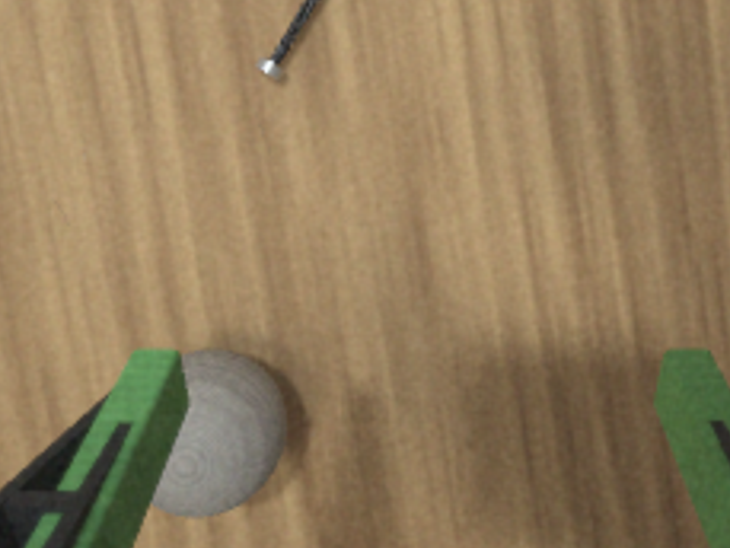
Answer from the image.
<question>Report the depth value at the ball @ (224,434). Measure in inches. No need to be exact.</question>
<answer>~7in</answer>
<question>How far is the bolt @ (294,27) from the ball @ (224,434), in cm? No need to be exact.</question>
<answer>~10cm</answer>
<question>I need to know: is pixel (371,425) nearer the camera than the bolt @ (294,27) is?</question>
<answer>no</answer>
